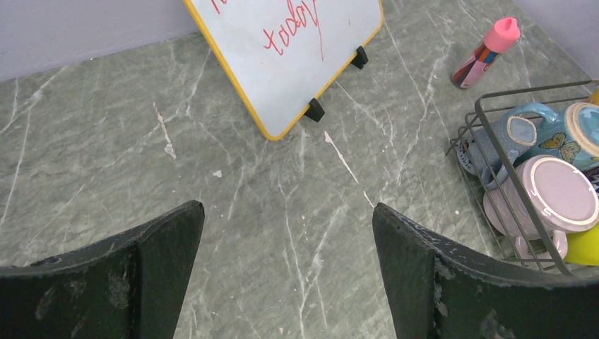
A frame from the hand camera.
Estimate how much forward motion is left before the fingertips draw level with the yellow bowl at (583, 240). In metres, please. 0.094 metres.
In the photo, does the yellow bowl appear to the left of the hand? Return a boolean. False
